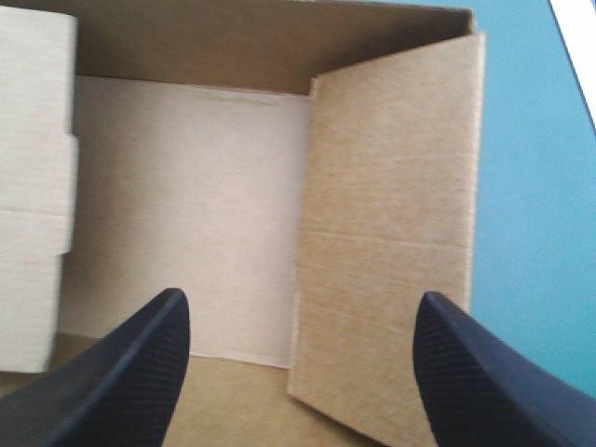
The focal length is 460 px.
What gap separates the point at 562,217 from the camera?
0.935ft

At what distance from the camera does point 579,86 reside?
0.958ft

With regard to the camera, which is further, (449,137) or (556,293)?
(556,293)

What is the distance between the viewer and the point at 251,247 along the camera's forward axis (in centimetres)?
30.9

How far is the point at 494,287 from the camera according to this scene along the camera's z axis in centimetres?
28.6

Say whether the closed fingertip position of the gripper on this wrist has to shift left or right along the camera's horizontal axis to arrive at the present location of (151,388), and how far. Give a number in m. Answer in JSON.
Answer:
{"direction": "left", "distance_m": 0.031}

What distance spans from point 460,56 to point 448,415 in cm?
15.2

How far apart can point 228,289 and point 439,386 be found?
219 millimetres

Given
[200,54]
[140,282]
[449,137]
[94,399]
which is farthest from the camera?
[140,282]

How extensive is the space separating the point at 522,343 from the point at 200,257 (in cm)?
21.0

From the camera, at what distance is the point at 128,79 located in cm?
32.9

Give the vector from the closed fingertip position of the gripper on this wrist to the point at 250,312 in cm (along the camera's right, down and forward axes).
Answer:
(-3.2, 4.1, 18.3)

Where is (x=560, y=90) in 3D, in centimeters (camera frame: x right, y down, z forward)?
(16.6, -7.0, 29.3)

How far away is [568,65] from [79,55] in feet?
1.017

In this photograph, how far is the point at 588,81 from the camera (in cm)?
29.2

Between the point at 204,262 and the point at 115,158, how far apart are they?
0.097m

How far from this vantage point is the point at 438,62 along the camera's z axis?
0.677ft

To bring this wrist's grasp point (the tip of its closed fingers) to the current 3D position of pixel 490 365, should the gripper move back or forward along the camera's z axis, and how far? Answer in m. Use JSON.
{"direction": "back", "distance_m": 0.038}

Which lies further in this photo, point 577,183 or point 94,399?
point 577,183

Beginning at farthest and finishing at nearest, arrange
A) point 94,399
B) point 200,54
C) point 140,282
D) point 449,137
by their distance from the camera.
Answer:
point 140,282, point 200,54, point 449,137, point 94,399

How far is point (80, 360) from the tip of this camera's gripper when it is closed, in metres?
0.056

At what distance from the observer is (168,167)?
32.0cm

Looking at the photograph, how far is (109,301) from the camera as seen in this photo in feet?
1.046

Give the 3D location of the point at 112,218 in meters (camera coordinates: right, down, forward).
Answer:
(-0.129, 0.011, 0.323)

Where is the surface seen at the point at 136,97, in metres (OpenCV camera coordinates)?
(-0.113, -0.074, 0.327)

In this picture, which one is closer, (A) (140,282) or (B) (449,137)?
(B) (449,137)

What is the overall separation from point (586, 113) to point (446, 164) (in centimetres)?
15.4
